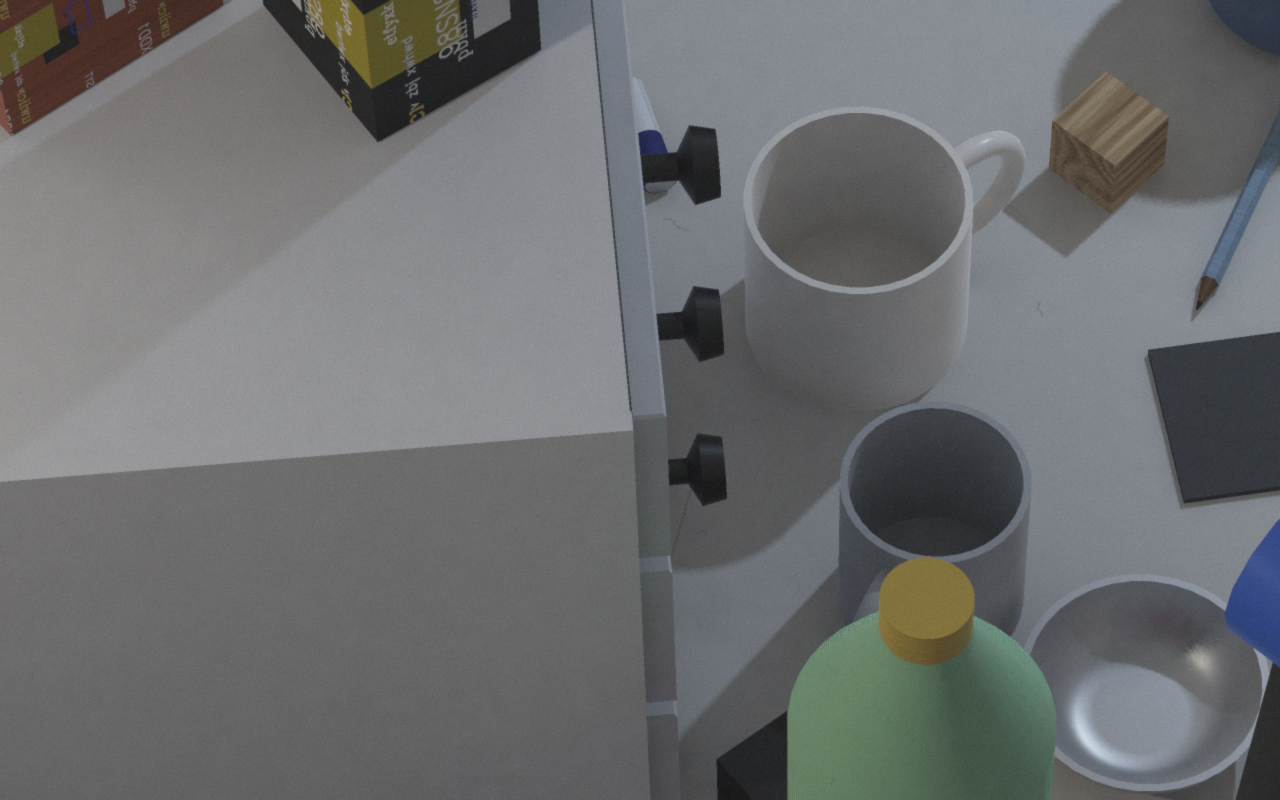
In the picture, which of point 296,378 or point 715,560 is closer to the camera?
point 296,378

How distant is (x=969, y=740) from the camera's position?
65.96 inches

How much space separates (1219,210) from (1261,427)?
0.11m

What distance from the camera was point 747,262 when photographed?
203.1 cm

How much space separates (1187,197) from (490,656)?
44.1 cm

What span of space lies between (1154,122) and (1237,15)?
0.08 m

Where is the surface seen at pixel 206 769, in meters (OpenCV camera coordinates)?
(-0.154, 0.131, 1.857)

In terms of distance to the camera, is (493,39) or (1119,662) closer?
(493,39)

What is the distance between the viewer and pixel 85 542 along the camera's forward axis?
172.5 cm

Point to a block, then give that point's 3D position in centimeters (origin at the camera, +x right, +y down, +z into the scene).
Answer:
(1108, 142), at (18.6, -10.2, 208.6)

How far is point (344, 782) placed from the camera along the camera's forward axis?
1873 mm

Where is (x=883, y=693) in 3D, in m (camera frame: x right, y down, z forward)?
(0.077, 0.093, 1.669)

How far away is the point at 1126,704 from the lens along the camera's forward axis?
197.8cm

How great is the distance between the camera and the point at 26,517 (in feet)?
5.61

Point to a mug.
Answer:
(935, 507)

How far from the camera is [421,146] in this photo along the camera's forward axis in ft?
5.77

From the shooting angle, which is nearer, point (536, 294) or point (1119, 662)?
point (536, 294)

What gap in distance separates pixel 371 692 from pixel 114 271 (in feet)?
0.61

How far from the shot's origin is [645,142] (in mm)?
2115
